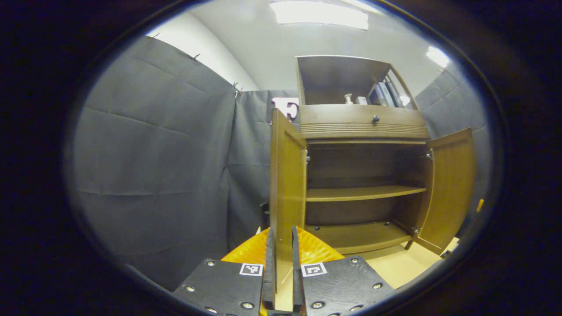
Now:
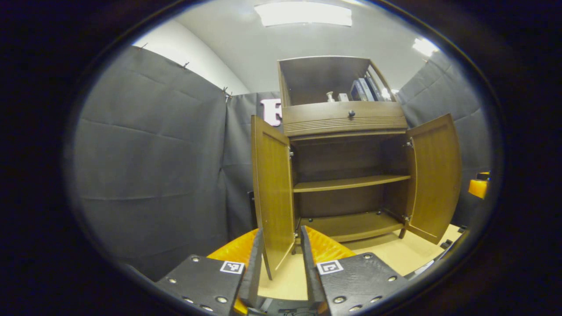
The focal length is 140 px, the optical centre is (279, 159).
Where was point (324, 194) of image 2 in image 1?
[334, 202]
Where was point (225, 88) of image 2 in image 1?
[235, 84]
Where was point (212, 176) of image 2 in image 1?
[215, 175]
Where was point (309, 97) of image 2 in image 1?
[325, 98]
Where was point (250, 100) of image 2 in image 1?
[261, 97]
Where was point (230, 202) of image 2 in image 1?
[232, 203]
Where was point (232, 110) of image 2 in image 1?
[241, 106]
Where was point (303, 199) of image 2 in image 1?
[311, 206]
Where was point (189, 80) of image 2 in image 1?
[198, 72]
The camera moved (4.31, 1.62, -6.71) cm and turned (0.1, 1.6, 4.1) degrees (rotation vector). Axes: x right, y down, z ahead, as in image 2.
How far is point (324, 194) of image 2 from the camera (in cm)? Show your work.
Same point in image 1: (334, 202)
Lens distortion: too large to triangulate
Estimated depth ≈ 88.1 cm
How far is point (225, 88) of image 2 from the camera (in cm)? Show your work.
Same point in image 1: (235, 84)
Lens distortion: too large to triangulate
Estimated depth ≈ 149.4 cm
